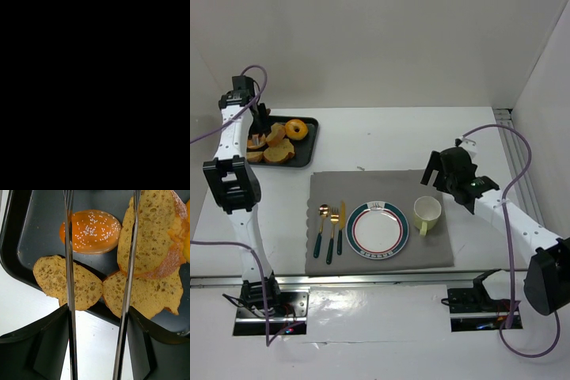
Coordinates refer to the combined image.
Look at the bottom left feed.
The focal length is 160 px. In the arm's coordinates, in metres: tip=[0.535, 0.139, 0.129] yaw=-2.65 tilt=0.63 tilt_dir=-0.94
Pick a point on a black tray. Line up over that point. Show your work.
Black tray: pixel (35, 227)
Where the gripper would land: (106, 286)
Gap right in the image ≈ -0.110 m
Gap up in the image ≈ 0.084 m
Image right, in the arm's axes = (cos(yaw), sin(yaw)) = (cos(-2.65), sin(-2.65)) = (-0.882, -0.472)
Image up, in the arm's axes = (-sin(yaw), cos(yaw)) = (0.472, -0.882)
Move = gap right × image right + gap up × image up = -0.110 × (-0.882, -0.472) + 0.084 × (0.472, -0.882) = (0.137, -0.022) m
New position = tip + move = (0.535, 0.139) + (0.137, -0.022) = (0.672, 0.117) m
Distance to move = √(0.137² + (-0.022)²) = 0.139 m
Lined up before the move (within 0.02 m)? 0.139 ≥ 0.02, so no
